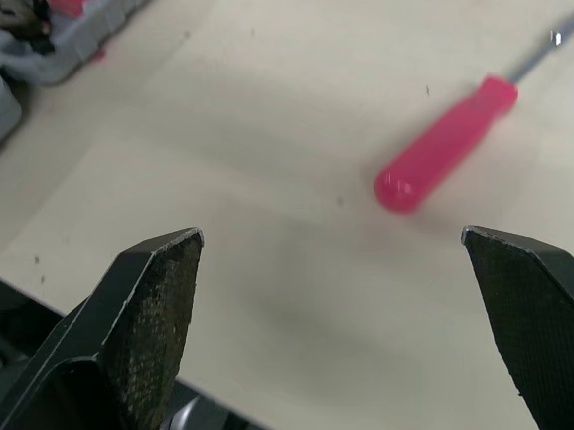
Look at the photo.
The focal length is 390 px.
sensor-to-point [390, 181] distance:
162mm
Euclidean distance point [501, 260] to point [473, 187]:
95mm
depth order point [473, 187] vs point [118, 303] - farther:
point [473, 187]
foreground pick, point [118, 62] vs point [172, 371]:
point [172, 371]
